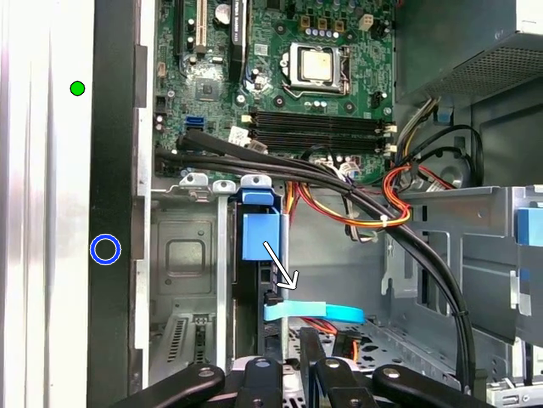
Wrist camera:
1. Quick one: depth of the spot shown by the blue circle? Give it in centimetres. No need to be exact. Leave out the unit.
16
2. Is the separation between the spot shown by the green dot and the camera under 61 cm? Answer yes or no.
Yes.
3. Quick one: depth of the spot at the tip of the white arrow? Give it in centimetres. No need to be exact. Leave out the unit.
35
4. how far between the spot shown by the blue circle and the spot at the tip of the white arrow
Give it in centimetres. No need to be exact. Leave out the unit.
23
